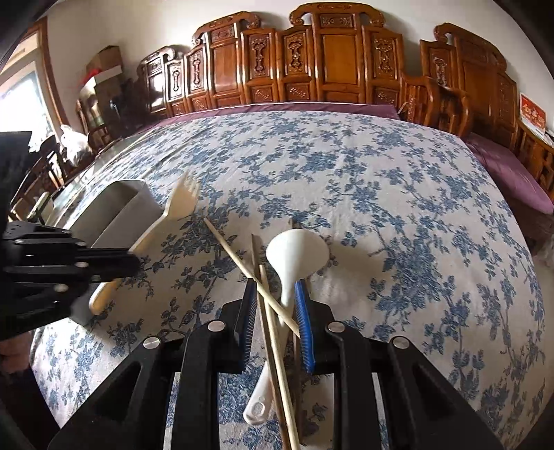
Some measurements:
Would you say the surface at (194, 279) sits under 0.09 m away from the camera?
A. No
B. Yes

A

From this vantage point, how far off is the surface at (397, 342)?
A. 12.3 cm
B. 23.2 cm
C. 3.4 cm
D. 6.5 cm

D

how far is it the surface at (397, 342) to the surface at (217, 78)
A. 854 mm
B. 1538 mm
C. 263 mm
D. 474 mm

B

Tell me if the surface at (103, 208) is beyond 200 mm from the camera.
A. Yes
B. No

A

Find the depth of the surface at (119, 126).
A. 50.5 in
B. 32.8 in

A

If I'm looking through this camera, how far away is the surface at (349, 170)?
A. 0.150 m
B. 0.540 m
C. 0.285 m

C

